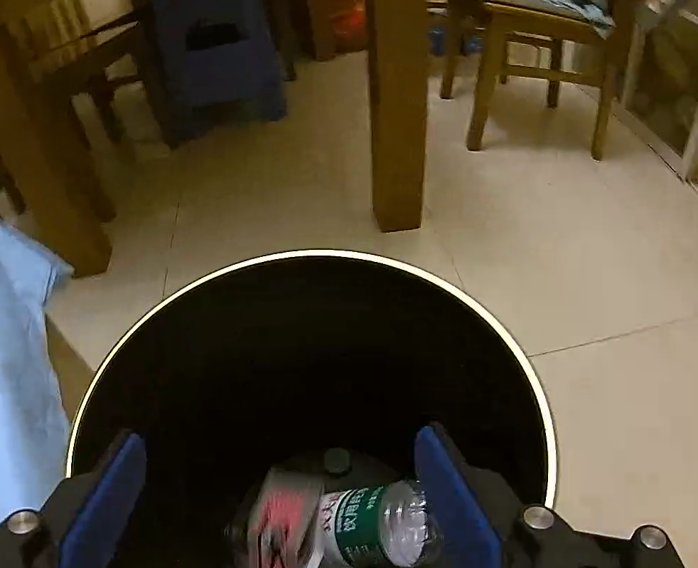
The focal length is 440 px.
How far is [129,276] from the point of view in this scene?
3.015 ft

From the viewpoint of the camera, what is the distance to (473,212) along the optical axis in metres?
1.010

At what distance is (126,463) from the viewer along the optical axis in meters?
0.085

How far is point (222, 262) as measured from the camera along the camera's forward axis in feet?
3.056

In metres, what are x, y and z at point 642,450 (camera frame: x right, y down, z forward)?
(0.534, 0.271, 0.602)

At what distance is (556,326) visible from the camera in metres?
0.784

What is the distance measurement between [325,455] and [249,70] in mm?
1195

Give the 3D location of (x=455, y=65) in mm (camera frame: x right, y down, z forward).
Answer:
(396, -761, 1373)

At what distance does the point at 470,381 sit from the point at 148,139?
1.477 m

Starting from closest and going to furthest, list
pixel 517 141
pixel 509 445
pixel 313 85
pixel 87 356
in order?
pixel 509 445 → pixel 87 356 → pixel 517 141 → pixel 313 85

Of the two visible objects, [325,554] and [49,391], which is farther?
[325,554]

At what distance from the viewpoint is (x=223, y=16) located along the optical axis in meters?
1.101

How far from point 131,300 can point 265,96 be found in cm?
80.9

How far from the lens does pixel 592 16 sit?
869 millimetres

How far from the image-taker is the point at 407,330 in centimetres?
28.3

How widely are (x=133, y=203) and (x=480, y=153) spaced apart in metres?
1.000

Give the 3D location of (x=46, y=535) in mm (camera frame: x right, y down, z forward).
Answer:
(-53, 45, 55)

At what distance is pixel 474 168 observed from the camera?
1.143m

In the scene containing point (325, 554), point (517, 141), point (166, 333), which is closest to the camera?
point (166, 333)

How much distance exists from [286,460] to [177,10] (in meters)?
1.251

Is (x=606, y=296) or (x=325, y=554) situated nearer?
(x=325, y=554)

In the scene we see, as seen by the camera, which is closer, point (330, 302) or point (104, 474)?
point (104, 474)

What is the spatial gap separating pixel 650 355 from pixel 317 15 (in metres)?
1.750
